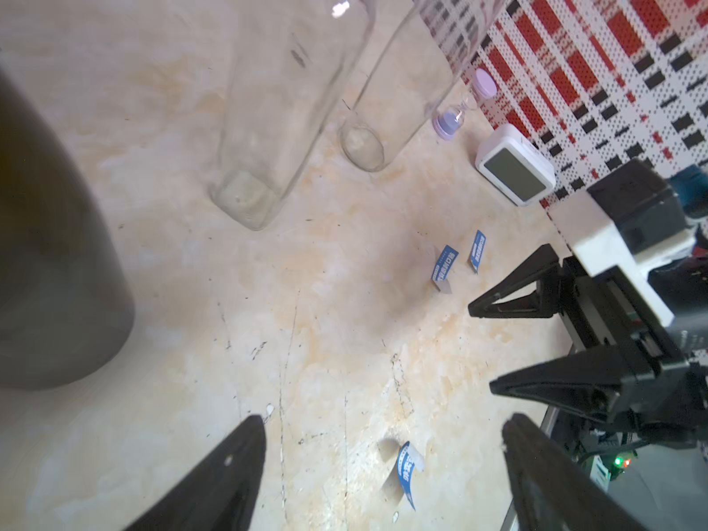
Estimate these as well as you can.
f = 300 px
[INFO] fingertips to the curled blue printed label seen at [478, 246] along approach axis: 0.36 meters
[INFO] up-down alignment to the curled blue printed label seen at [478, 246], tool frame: 0.10 meters down
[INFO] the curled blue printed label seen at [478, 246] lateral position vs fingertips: 0.14 meters to the right
